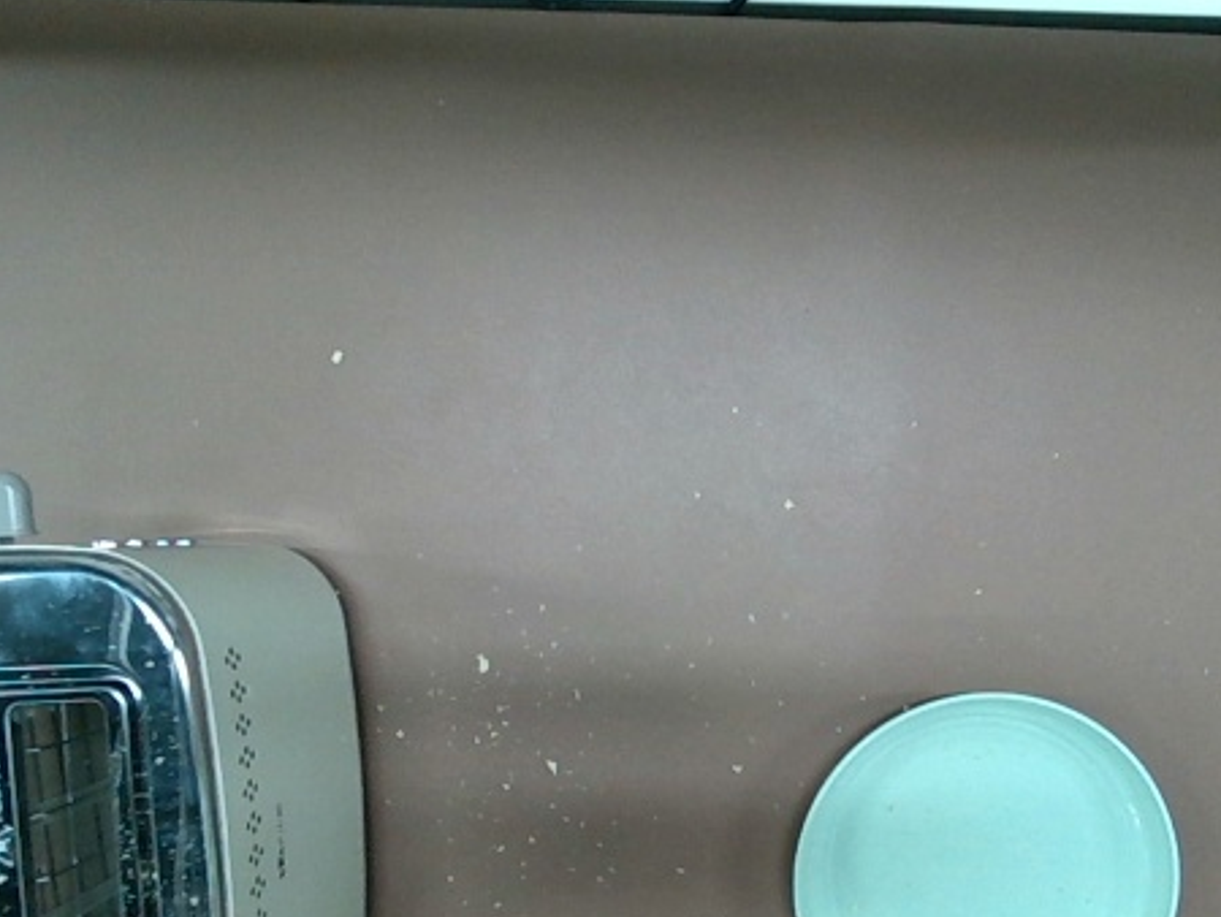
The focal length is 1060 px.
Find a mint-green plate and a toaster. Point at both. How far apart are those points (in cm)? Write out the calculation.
Mint-green plate: at (989, 831), depth ~ 55.4 cm
Toaster: at (90, 812), depth ~ 40.7 cm
Gap across the image ~ 39.3 cm
Depth gap = 55.4 - 40.7 = 14.7 cm
Straight-line distance = sqrt(gap across the image**2 + depth gap**2) = sqrt(39.3**2 + 14.7**2) = 42.0 cm
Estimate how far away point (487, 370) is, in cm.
54.8
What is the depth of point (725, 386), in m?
0.547
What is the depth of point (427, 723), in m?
0.560
